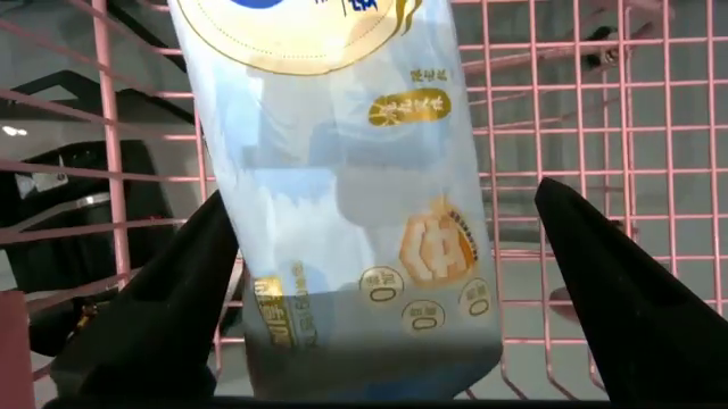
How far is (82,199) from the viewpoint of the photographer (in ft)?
2.09

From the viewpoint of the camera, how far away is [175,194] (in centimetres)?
59.7

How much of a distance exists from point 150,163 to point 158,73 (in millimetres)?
333

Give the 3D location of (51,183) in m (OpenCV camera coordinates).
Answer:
(-0.534, -0.046, 0.638)

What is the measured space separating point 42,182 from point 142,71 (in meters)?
0.32

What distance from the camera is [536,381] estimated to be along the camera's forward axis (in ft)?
2.48

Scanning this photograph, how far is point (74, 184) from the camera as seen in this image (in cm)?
63.4

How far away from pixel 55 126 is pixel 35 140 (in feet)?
0.13

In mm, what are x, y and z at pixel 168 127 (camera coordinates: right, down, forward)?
(-309, -132, 595)

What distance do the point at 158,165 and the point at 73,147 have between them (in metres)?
0.16

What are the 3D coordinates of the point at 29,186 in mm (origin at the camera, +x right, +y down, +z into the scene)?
(-578, -41, 643)

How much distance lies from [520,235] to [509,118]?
0.780 ft

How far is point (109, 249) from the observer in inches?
25.69

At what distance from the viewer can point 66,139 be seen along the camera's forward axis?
23.72 inches

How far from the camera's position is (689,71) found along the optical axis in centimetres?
71.8

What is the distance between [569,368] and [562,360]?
20mm

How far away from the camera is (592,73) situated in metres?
0.71

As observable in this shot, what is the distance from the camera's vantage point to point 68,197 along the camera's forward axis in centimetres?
64.0
